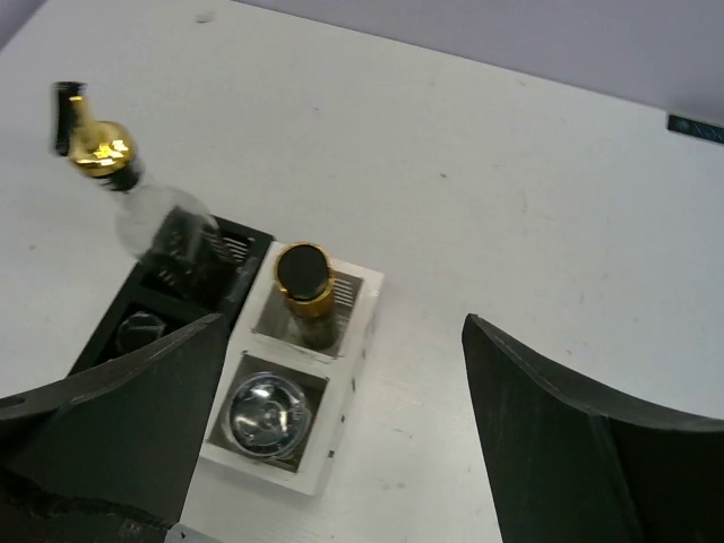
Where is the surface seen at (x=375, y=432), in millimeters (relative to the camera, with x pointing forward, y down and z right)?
(464, 162, 13)

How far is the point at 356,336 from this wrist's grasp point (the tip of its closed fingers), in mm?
225

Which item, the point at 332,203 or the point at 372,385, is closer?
the point at 372,385

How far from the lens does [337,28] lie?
27.33 inches

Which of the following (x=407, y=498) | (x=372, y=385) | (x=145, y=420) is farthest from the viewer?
(x=372, y=385)

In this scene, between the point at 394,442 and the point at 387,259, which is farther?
the point at 387,259

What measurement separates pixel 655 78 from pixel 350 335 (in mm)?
572

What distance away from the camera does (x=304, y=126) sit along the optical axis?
620mm

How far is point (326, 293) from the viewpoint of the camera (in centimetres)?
33.1

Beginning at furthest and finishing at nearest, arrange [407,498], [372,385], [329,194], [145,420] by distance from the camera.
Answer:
[329,194], [372,385], [407,498], [145,420]

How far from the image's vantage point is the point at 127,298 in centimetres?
38.5

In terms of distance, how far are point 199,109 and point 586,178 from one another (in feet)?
1.79

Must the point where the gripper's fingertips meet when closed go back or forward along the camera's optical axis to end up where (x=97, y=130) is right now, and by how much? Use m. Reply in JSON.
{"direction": "forward", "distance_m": 0.089}

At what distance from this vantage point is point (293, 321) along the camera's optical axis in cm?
38.1

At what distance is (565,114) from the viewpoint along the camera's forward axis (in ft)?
2.05

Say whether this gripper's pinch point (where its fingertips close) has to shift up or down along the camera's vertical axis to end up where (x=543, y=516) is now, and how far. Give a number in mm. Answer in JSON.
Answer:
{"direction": "down", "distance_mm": 30}

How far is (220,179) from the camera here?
0.59 meters

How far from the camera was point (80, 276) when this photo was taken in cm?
53.6

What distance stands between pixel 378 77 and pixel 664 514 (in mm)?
682

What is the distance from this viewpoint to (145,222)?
297 mm

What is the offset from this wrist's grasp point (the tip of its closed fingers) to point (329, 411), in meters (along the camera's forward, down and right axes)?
(0.200, 0.088, -0.019)

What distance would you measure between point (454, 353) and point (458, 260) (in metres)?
0.12

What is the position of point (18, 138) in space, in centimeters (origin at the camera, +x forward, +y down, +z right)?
(61.8, -19.7, -48.5)

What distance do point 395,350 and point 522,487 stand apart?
403mm

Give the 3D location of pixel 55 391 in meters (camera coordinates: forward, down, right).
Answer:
(0.084, 0.022, -0.059)

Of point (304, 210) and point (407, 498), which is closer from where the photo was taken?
point (407, 498)

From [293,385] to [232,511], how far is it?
202 mm
